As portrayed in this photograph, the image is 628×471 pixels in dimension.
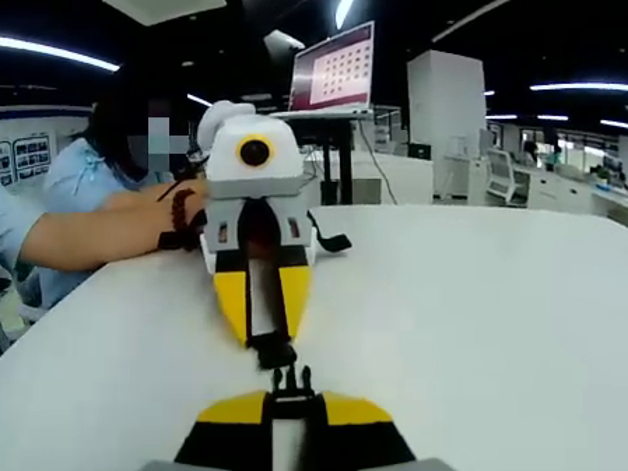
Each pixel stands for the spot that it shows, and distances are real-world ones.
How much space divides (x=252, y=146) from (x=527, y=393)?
0.748 ft

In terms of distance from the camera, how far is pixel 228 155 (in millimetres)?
193

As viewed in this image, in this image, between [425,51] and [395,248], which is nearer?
[395,248]

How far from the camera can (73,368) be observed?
12.9 centimetres

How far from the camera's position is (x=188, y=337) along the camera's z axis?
172 millimetres

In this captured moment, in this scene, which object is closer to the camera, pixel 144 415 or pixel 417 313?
pixel 144 415

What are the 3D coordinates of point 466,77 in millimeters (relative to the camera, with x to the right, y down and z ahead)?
(2466, -2604, 3809)

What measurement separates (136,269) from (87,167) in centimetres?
30.6

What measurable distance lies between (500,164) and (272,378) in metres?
3.46

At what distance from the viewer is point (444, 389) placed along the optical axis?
0.406 feet

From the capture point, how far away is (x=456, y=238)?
353 mm

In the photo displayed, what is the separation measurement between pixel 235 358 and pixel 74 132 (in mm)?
6167

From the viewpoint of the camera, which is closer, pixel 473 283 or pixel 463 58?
pixel 473 283

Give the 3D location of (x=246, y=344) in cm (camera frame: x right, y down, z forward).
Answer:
(-4.0, 6.4, 16.3)

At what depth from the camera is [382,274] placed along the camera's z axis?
0.26 meters

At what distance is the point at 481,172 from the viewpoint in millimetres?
3107

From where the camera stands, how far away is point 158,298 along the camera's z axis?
0.734 ft

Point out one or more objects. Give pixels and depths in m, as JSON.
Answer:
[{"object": "table", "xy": [521, 310], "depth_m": 0.183}, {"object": "screen", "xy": [332, 69], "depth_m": 0.685}]
